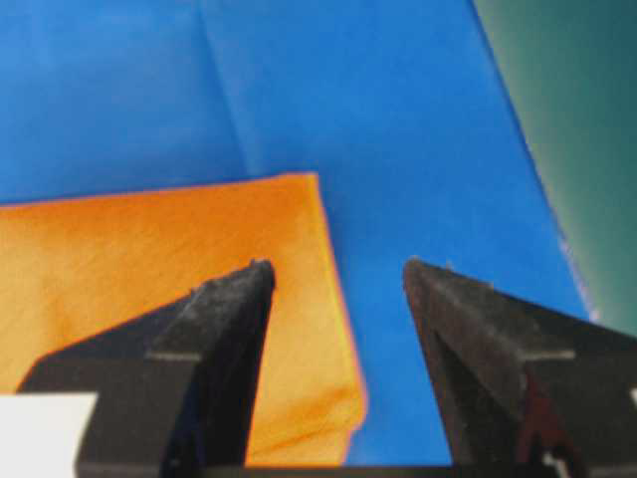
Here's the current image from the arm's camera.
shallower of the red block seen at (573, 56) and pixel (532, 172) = No red block in this image.
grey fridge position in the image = Not in this picture.
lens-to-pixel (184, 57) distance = 34.5 centimeters.
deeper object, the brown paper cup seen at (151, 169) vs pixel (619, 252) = No brown paper cup visible.
